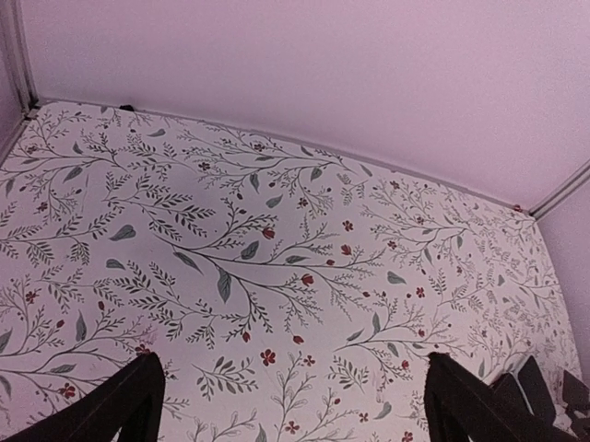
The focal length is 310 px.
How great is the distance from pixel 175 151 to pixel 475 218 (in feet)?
1.818

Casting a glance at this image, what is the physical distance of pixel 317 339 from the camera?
0.331 m

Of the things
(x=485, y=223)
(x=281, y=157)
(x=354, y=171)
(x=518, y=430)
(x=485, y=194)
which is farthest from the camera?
(x=485, y=194)

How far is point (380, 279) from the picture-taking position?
403mm

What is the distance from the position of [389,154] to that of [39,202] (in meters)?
0.556

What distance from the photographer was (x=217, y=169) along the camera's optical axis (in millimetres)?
413

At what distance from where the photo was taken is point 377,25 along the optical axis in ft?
1.146

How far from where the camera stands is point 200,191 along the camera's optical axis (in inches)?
15.23

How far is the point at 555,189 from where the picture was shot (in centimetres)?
62.6

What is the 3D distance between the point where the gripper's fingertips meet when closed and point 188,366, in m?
0.226

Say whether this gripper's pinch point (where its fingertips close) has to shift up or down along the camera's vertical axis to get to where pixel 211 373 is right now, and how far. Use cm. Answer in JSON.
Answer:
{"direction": "down", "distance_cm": 10.2}

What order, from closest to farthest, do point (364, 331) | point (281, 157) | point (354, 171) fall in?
point (364, 331), point (281, 157), point (354, 171)

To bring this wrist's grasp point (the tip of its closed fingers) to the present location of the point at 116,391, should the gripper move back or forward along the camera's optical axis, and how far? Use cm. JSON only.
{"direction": "back", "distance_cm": 2.8}

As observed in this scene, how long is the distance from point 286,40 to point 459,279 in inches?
17.38

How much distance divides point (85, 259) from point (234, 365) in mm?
197

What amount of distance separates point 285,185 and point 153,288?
0.225 metres

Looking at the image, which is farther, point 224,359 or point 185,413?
point 224,359

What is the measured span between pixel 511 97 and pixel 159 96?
581mm

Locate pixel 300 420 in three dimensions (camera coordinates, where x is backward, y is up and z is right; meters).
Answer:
(-0.275, -0.208, 0.008)

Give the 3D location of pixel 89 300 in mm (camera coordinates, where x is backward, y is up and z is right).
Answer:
(-270, -86, -208)

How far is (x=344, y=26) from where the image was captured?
35.3 centimetres

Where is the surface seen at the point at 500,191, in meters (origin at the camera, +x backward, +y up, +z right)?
(-0.639, 0.059, 0.497)

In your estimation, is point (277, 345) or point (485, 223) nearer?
point (277, 345)

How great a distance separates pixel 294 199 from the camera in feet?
1.405

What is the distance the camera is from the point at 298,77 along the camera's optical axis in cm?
42.0

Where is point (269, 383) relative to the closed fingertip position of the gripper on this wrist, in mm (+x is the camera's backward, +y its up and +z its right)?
(-194, -118, -23)
